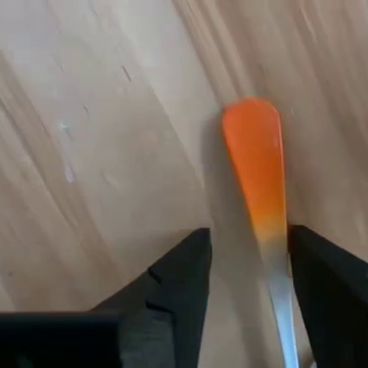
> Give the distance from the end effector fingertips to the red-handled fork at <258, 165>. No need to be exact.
around 3 centimetres
